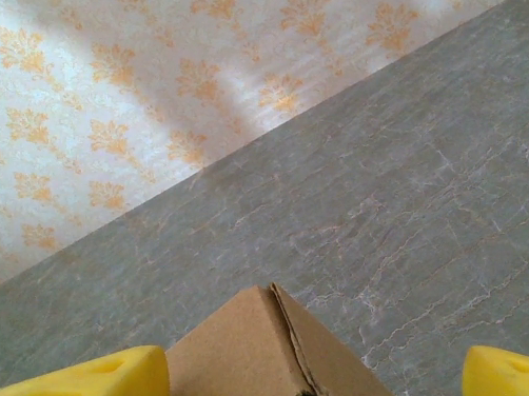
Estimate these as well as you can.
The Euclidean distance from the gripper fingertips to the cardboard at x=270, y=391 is 1.9 cm.
